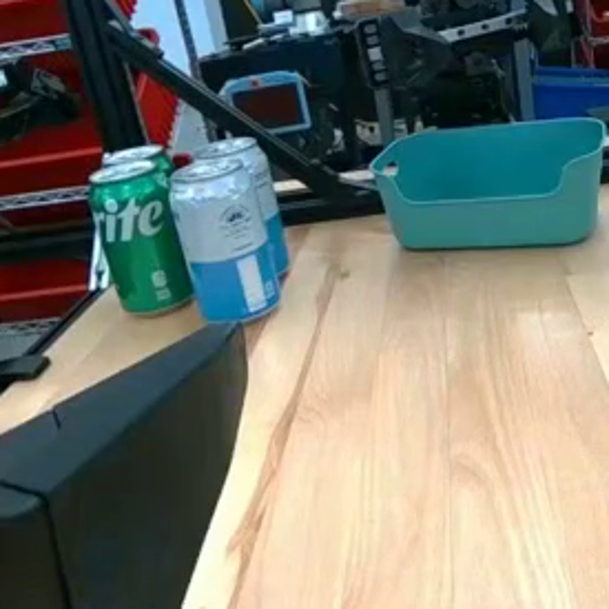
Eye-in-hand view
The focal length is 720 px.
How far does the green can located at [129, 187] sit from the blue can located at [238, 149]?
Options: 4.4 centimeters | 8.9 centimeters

8.9 centimeters

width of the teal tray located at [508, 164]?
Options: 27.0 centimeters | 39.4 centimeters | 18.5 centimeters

18.5 centimeters

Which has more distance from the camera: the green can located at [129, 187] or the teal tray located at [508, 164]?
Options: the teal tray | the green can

the teal tray

